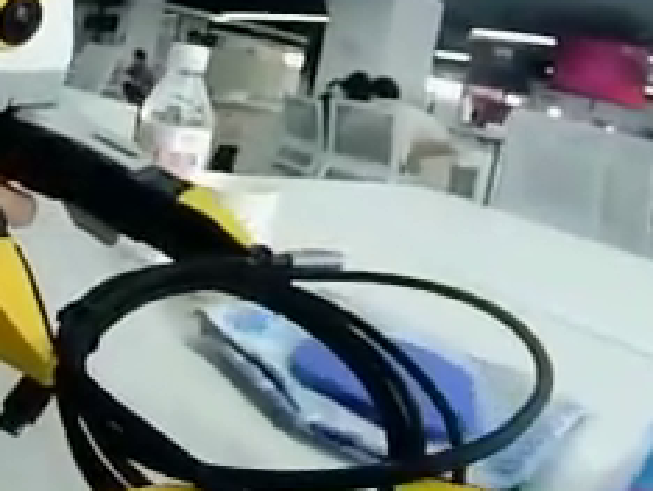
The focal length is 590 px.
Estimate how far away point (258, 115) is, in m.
5.07
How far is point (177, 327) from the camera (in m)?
0.37
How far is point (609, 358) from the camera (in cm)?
43.9
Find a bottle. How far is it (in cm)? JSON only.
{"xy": [174, 126], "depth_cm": 45.7}
